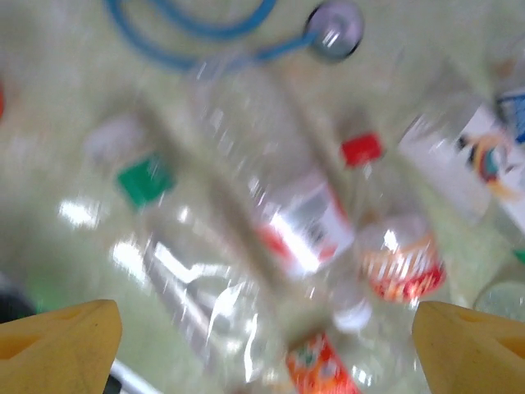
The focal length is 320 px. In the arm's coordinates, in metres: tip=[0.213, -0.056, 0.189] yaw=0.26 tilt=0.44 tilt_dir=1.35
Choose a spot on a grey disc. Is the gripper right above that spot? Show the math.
Grey disc: at (331, 20)
Going straight down, the gripper lands at: (222, 207)
Offset right in the picture ≈ 0.087 m
Offset up in the picture ≈ 0.151 m
Picture right, in the arm's axes = (cos(yaw), sin(yaw)) = (cos(0.26), sin(0.26)) = (0.966, 0.257)
Picture up, in the arm's axes = (-sin(yaw), cos(yaw)) = (-0.257, 0.966)
Move = offset right × picture right + offset up × picture up = 0.087 × (0.966, 0.257) + 0.151 × (-0.257, 0.966) = (0.045, 0.168) m
Target = tip + move = (0.213, -0.056) + (0.045, 0.168) = (0.258, 0.112) m
Length of the move = √(0.045² + 0.168²) = 0.174 m
Lined up (within 0.02 m)? 0.174 ≥ 0.02, so no
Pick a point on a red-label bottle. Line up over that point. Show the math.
Red-label bottle: at (307, 226)
Going straight down, the gripper lands at: (222, 207)
Offset right in the picture ≈ 0.052 m
Offset up in the picture ≈ -0.004 m
Picture right, in the arm's axes = (cos(yaw), sin(yaw)) = (cos(0.26), sin(0.26)) = (0.966, 0.257)
Picture up, in the arm's axes = (-sin(yaw), cos(yaw)) = (-0.257, 0.966)
Move = offset right × picture right + offset up × picture up = 0.052 × (0.966, 0.257) + (-0.004) × (-0.257, 0.966) = (0.051, 0.009) m
Target = tip + move = (0.213, -0.056) + (0.051, 0.009) = (0.264, -0.047) m
Length of the move = √(0.051² + 0.009²) = 0.052 m
Lined up before moving (within 0.02 m)? 0.052 ≥ 0.02, so no
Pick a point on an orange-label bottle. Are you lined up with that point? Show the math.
Orange-label bottle: at (321, 367)
Going straight down, the gripper lands at: (222, 207)
Offset right in the picture ≈ 0.075 m
Offset up in the picture ≈ -0.126 m
Picture right, in the arm's axes = (cos(yaw), sin(yaw)) = (cos(0.26), sin(0.26)) = (0.966, 0.257)
Picture up, in the arm's axes = (-sin(yaw), cos(yaw)) = (-0.257, 0.966)
Move = offset right × picture right + offset up × picture up = 0.075 × (0.966, 0.257) + (-0.126) × (-0.257, 0.966) = (0.105, -0.102) m
Target = tip + move = (0.213, -0.056) + (0.105, -0.102) = (0.318, -0.158) m
Length of the move = √(0.105² + (-0.102)²) = 0.146 m
Lined up (within 0.02 m)? 0.146 ≥ 0.02, so no
